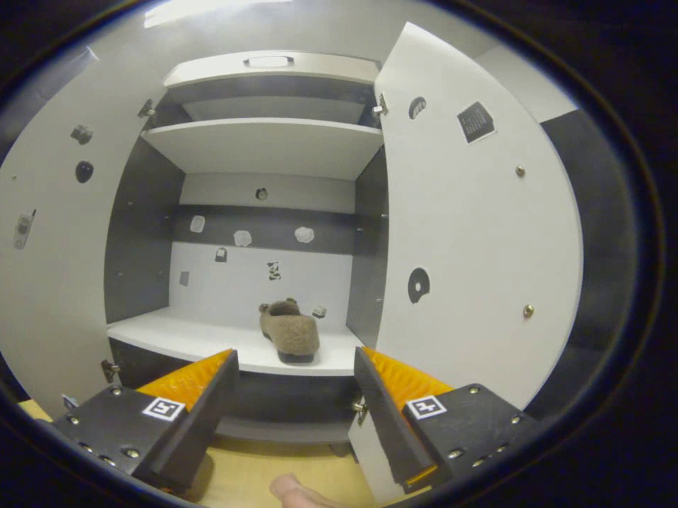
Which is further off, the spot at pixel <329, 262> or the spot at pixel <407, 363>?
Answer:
spot at pixel <329, 262>
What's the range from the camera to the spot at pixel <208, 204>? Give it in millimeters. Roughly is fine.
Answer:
530
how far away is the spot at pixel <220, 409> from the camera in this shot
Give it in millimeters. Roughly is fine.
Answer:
80
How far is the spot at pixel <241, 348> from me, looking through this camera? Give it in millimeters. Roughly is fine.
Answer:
325
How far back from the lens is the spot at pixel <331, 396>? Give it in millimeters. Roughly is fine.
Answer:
434
